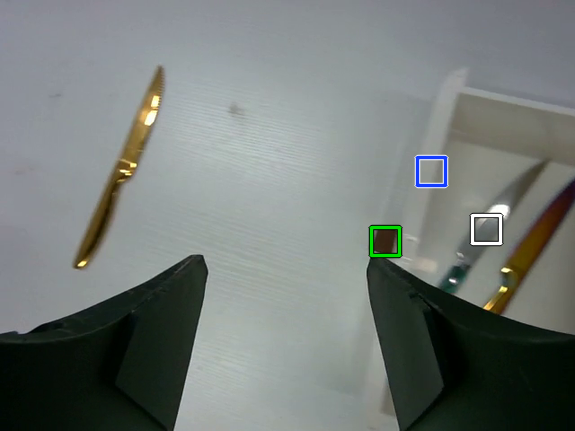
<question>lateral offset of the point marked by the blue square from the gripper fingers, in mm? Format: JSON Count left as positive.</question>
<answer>{"left_mm": -102}</answer>
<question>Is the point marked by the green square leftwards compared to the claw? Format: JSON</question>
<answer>{"result": false}</answer>
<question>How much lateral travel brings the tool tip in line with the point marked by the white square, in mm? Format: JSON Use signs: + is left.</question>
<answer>{"left_mm": -174}</answer>
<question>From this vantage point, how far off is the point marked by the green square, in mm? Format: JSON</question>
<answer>{"result_mm": 277}</answer>
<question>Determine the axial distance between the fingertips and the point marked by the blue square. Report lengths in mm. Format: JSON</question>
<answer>{"result_mm": 102}</answer>
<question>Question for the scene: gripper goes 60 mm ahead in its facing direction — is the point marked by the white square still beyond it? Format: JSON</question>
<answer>{"result": true}</answer>
